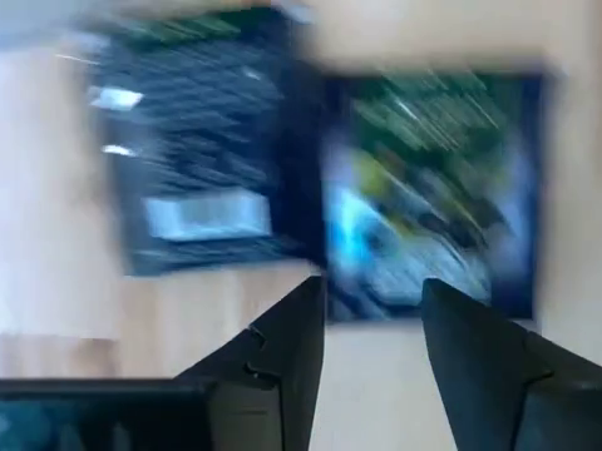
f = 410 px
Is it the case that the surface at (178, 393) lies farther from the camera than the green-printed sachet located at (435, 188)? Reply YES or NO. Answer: NO
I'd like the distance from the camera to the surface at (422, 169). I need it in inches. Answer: 4.6 in
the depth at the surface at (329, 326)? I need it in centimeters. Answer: 12.8 cm
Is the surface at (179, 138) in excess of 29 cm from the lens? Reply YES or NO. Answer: NO
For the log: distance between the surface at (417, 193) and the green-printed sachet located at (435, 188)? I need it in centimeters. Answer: 0.6 cm
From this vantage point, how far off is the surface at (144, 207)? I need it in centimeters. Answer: 13.1 cm
